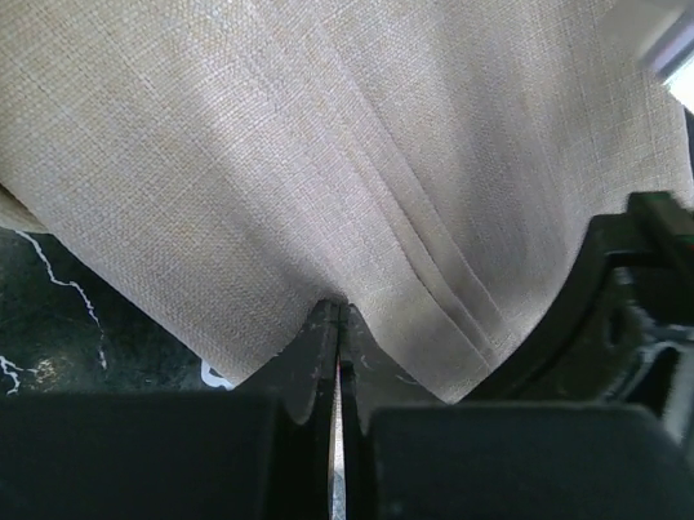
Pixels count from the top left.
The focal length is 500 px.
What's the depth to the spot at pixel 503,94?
Close to 15.2 cm.
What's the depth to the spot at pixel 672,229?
Close to 11.4 cm.
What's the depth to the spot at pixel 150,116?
Close to 11.0 cm.
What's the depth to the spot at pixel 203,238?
Close to 12.5 cm.
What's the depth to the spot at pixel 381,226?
Close to 15.0 cm.
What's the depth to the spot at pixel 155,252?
Close to 12.1 cm.
